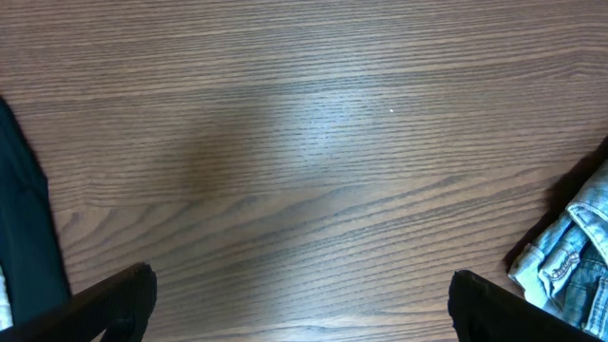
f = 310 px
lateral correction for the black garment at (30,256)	left
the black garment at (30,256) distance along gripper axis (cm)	12.1
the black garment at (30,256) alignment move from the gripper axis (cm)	22.2 to the left / 9.9 down
